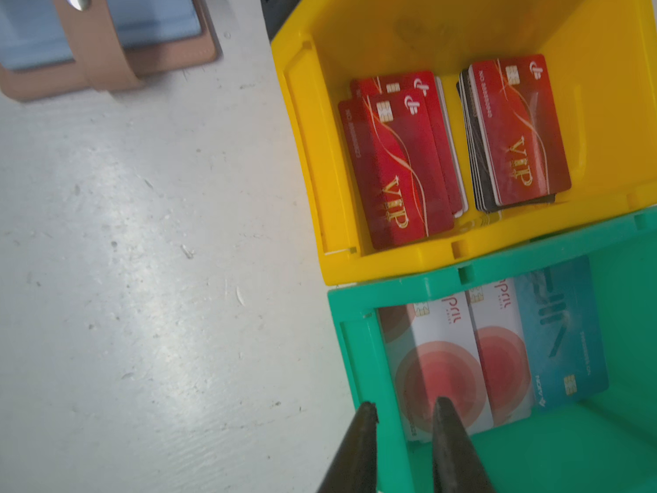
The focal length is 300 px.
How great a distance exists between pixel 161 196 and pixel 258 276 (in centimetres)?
7.1

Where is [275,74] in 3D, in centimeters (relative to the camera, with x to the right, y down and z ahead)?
(-3.2, -10.3, 20.0)

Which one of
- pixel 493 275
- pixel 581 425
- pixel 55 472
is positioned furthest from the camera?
pixel 55 472

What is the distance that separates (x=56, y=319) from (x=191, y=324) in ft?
0.216

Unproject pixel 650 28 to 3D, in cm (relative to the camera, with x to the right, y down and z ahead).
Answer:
(16.7, -10.7, 12.8)

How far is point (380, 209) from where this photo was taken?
0.180 metres

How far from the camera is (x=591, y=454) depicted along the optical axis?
136 mm

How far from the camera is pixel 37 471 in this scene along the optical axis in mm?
181

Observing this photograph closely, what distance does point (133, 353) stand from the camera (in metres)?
0.186

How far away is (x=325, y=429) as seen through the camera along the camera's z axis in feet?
0.609

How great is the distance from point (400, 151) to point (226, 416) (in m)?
0.182

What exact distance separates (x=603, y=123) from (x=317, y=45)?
17.2 cm

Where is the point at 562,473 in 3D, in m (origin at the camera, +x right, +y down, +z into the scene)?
(0.120, 0.109, 0.132)

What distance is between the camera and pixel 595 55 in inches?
5.99

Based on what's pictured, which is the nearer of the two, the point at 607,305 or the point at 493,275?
the point at 493,275

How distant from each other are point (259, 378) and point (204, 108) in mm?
157

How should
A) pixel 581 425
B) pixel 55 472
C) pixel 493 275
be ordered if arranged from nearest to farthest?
pixel 493 275 → pixel 581 425 → pixel 55 472

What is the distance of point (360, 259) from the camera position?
0.139 meters

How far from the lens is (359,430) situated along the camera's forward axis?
80 mm

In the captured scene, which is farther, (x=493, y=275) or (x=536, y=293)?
(x=536, y=293)

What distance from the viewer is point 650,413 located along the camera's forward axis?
14.1 centimetres

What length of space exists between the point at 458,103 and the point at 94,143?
0.225m

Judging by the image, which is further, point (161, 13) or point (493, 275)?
point (161, 13)
